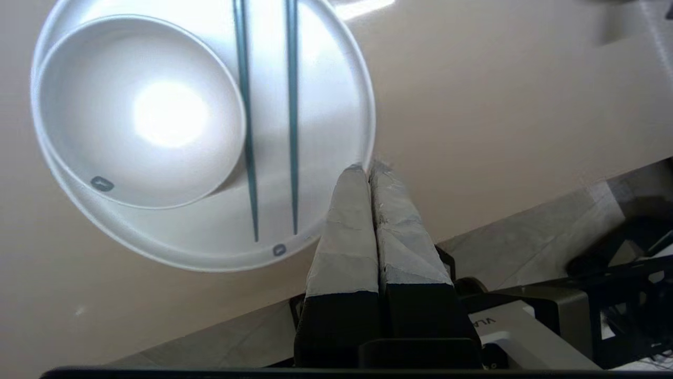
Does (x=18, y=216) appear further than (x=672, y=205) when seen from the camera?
No

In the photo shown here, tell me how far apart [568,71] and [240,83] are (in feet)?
1.108

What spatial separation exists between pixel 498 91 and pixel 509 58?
0.109ft

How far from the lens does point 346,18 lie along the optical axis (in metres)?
0.310

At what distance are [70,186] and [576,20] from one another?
0.514 meters

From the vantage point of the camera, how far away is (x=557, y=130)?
0.375 meters

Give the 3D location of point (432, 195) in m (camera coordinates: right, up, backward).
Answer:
(0.105, -0.002, -0.373)

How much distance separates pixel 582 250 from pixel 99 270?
1742 millimetres

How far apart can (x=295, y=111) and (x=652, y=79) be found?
1.303 ft

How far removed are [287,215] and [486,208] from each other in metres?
0.224

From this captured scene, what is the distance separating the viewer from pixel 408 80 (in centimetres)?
33.4

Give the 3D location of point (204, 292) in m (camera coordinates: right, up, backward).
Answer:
(-0.138, -0.103, -0.355)

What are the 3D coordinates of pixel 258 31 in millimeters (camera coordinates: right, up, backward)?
(-68, 141, -298)

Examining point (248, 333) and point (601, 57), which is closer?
point (601, 57)

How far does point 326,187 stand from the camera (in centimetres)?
34.5

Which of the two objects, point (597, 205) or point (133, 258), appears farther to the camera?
point (597, 205)

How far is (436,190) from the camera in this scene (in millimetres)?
372

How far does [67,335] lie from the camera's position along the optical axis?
35.2 centimetres

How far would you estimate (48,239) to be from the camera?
32.9 cm

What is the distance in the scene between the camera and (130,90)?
0.900 feet

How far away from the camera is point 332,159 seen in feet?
1.110
